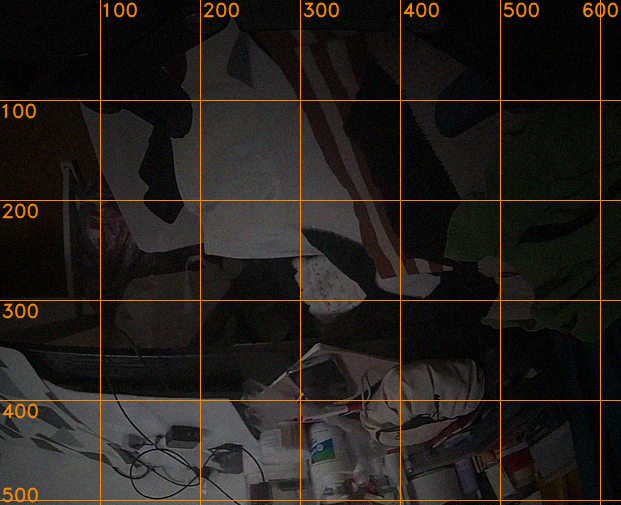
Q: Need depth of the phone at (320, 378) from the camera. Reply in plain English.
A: Measured from the camera, the phone at (320, 378) is 62.3 centimetres away.
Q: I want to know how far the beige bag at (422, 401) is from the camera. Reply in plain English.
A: The beige bag at (422, 401) has a depth from the camera of 59.1 centimetres.
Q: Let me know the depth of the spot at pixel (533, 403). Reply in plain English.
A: Measured from the camera, the spot at pixel (533, 403) is 59.2 centimetres away.
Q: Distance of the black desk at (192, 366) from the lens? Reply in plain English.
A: From the lens, the black desk at (192, 366) is about 58.9 centimetres away.
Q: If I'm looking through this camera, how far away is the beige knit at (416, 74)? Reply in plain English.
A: In this image, the depth of the beige knit at (416, 74) is roughly 22.7 centimetres.
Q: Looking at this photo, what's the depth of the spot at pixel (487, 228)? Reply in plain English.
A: Measured from the camera, the spot at pixel (487, 228) is 30.3 centimetres away.
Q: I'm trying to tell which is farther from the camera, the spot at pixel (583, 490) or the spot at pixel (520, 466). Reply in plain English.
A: Of the spot at pixel (583, 490) and the spot at pixel (520, 466), the one sitting further away is the spot at pixel (520, 466).
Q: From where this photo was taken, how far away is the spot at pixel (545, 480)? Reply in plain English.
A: The z-distance from the camera to the spot at pixel (545, 480) is 63.5 centimetres.
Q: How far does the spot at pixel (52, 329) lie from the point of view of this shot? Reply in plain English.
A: The spot at pixel (52, 329) lies at roughly 92.6 centimetres from the camera.
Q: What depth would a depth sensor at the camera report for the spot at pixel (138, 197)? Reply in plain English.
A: The camera's distance to the spot at pixel (138, 197) comes out to 60.6 centimetres.
